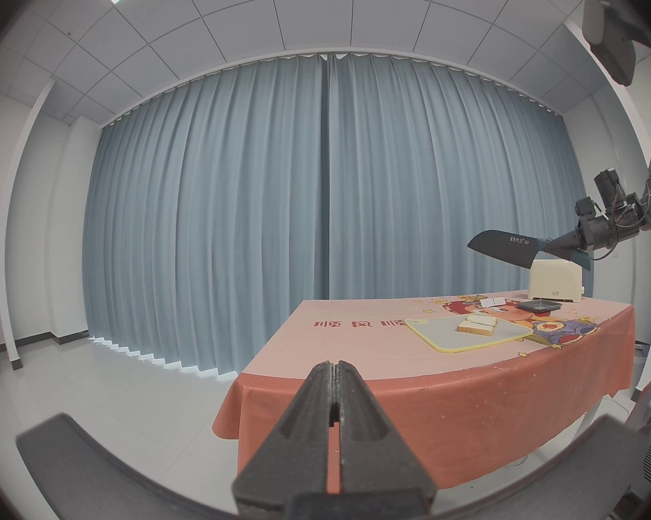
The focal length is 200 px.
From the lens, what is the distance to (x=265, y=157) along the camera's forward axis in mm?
1302

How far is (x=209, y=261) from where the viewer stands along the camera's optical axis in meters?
1.32

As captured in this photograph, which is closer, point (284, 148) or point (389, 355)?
point (389, 355)

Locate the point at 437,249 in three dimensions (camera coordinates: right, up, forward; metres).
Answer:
(0.789, 0.075, 1.274)

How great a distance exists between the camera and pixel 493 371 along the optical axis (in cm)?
19.7

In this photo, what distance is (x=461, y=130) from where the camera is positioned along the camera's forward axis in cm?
125.7

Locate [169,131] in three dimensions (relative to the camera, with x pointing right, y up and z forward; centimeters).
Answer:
(-149.1, 123.6, 135.9)

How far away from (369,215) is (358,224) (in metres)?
0.11

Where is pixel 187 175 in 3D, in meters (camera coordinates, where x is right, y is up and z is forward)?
(-1.131, 0.698, 1.344)

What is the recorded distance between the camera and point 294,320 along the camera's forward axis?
1.717 ft

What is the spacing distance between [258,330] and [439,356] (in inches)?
50.92

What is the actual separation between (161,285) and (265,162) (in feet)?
4.27

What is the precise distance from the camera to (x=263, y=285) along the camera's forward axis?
1.32 metres

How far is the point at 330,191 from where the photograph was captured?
1.27m

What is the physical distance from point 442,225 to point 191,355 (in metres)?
2.23

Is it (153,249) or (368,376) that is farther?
(153,249)

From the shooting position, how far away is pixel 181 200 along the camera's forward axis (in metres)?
1.34

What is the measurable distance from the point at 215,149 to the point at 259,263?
39.96 inches

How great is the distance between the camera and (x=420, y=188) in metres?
1.28

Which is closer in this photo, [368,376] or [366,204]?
[368,376]

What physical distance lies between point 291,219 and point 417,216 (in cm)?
85.9
